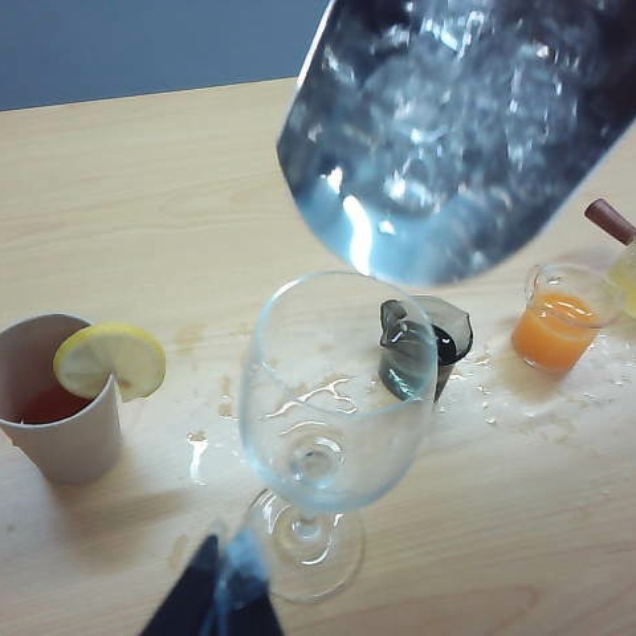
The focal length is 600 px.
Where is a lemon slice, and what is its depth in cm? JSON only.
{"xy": [122, 350], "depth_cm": 32.3}
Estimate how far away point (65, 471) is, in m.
0.361
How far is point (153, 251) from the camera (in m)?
0.517
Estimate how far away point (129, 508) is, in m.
0.374
